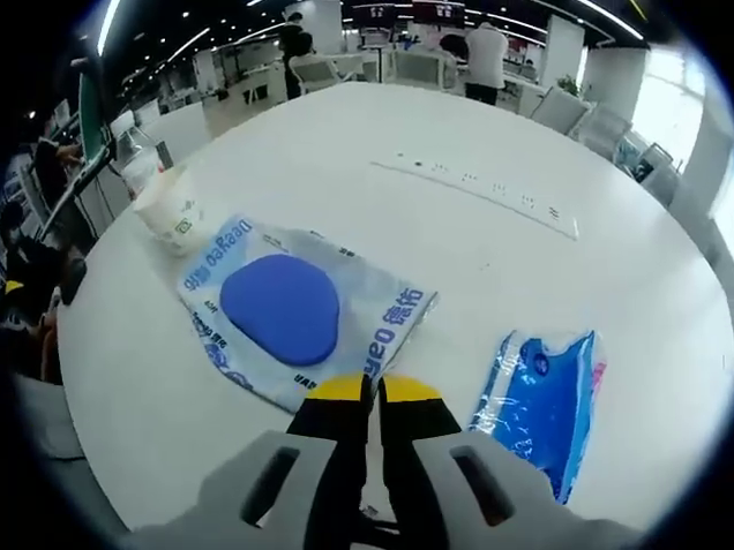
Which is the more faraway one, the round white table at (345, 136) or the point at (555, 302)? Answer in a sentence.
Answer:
That's the round white table at (345, 136).
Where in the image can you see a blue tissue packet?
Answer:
(539, 405)
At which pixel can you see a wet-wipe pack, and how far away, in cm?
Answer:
(302, 322), 16 cm
